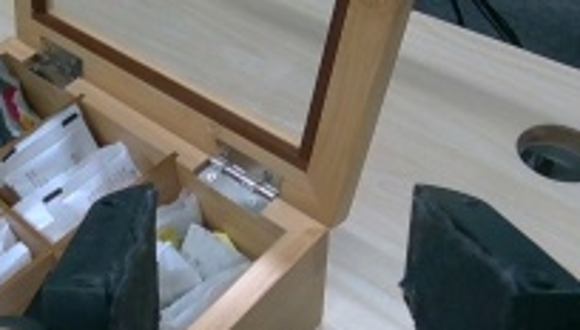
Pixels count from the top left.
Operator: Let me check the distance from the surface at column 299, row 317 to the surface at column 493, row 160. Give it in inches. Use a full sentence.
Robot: The distance from the surface at column 299, row 317 to the surface at column 493, row 160 is 6.9 inches.
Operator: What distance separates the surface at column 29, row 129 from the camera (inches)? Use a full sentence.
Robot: The surface at column 29, row 129 lies at roughly 11.5 inches from the camera.
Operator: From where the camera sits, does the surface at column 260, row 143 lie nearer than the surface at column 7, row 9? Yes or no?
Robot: yes
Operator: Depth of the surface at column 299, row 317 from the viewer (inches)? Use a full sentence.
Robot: The surface at column 299, row 317 has a depth from the camera of 10.8 inches.
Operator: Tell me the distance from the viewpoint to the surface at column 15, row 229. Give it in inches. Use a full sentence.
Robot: The surface at column 15, row 229 appears at a camera distance of 10.2 inches.
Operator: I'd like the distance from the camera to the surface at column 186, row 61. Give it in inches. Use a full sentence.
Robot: As far as I can tell, the surface at column 186, row 61 is 11.2 inches from the camera.
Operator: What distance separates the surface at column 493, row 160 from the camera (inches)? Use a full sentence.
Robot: The depth of the surface at column 493, row 160 is 15.1 inches.
